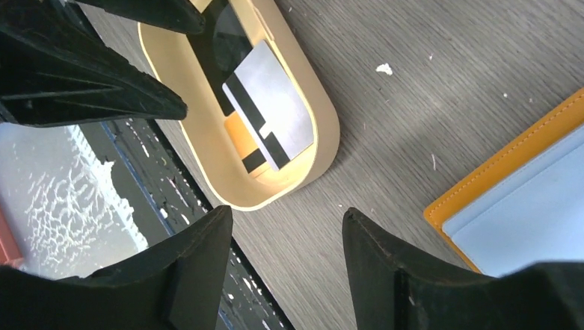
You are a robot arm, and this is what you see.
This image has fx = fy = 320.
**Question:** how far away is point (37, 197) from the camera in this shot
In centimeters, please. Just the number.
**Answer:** 50.6

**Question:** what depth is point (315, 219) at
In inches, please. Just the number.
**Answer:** 9.7

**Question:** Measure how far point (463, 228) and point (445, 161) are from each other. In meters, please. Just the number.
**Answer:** 0.040

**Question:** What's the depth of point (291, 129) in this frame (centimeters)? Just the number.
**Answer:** 23.8

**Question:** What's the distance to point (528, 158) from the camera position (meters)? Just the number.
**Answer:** 0.166

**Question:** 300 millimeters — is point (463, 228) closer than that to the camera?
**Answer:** Yes.

